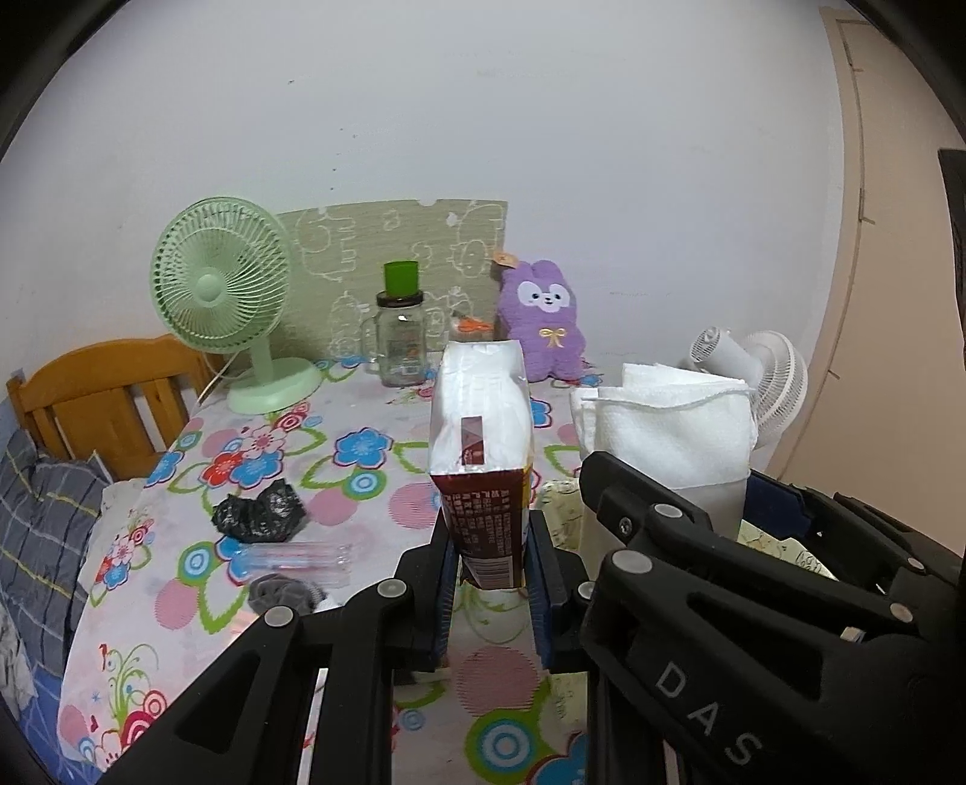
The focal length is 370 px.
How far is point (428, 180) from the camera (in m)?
0.528
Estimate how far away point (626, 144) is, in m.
0.531
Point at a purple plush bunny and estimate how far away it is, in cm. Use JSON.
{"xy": [538, 304], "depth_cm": 57.9}
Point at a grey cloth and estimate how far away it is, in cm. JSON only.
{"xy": [273, 590], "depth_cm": 20.8}
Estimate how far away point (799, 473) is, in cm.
93.4
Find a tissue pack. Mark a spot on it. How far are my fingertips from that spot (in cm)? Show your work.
Where the fingertips would meet: at (486, 519), depth ≈ 13.1 cm
Tissue pack: at (481, 421), depth ≈ 8.5 cm
Forward = object depth - fingertip depth = 8.5 - 13.1 = -4.6 cm
Right of the fingertips ≈ -0.1 cm
Down from the fingertips ≈ -3.5 cm
Distance = √(forward² + right² + down²) = √((-4.6)² + (-0.1)² + (-3.5)²) = 5.8 cm
